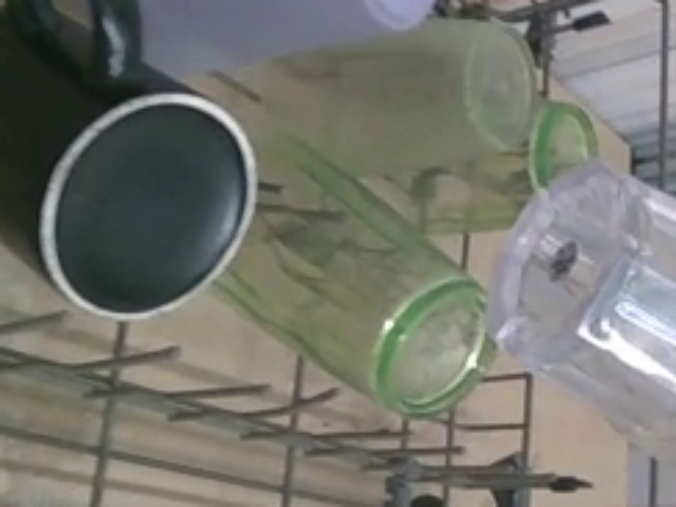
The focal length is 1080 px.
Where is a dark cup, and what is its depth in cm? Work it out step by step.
Location: (120, 192)
Edge pixels: (4, 243), (150, 73)
Apparent size = sqrt((150 - 4)^2 + (243 - 73)^2) = 224 px
True size ≈ 7.2 cm
Depth = focal length * true size / apparent size = 1080 * 7.2 / 224 = 34.7 cm
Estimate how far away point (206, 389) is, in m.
0.509
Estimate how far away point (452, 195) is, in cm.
59.4
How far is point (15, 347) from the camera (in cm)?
43.8
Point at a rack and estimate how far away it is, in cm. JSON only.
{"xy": [112, 491], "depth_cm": 47.0}
